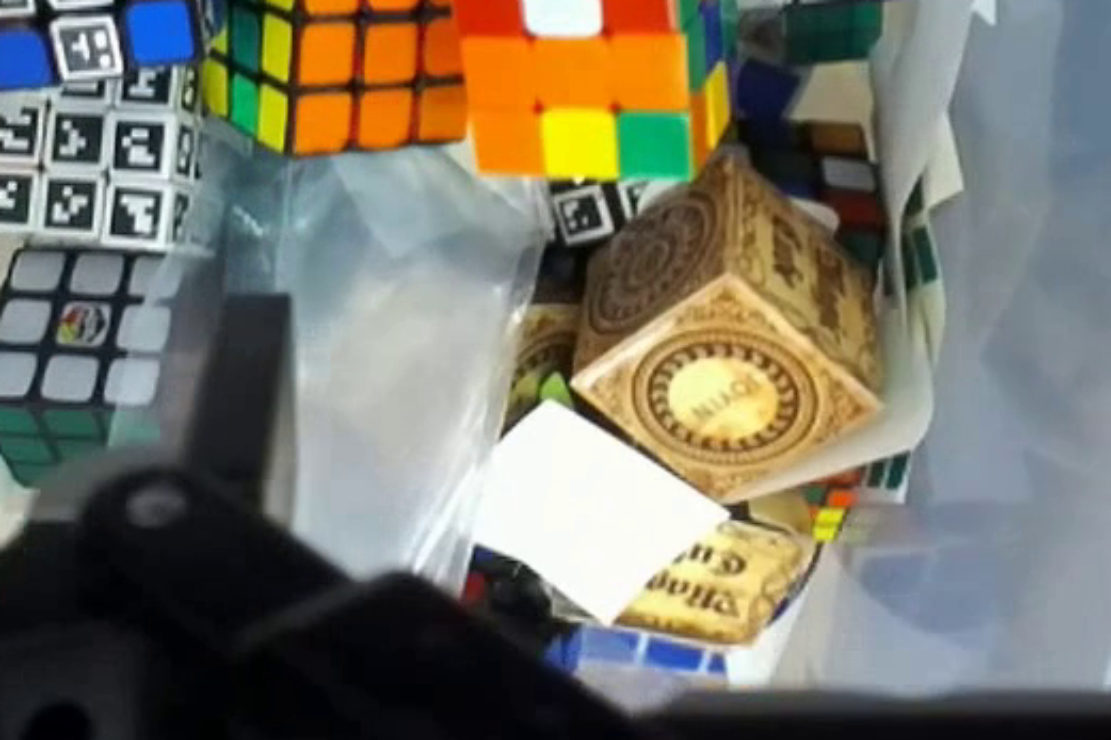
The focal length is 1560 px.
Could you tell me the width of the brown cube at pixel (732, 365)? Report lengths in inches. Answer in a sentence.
The real width of the brown cube at pixel (732, 365) is roughly 3.2 in.
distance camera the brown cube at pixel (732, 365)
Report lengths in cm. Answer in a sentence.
The distance from the camera to the brown cube at pixel (732, 365) is 40.2 cm.
